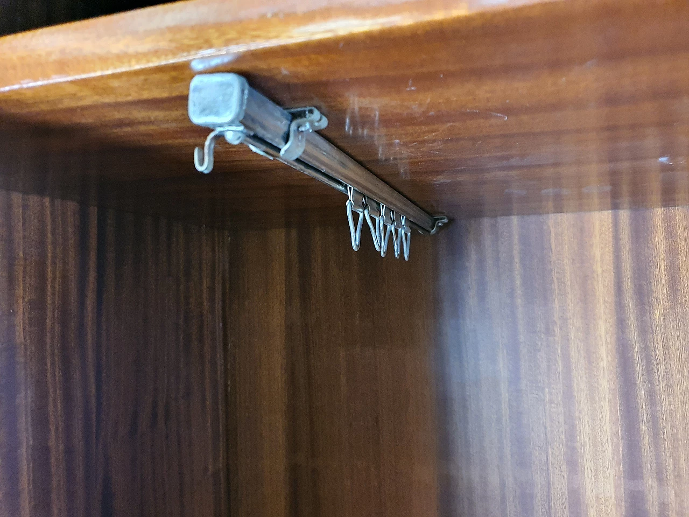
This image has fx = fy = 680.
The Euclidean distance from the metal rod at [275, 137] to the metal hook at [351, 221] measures 0.163 m.
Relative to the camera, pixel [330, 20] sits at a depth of 0.318 m.
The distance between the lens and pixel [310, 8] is 0.319 m.
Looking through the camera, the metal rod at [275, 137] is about 0.387 m away.
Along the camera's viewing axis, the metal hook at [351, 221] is 0.538 m out.
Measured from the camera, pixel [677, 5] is 0.302 m away.
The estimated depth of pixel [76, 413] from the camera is 0.724 m.
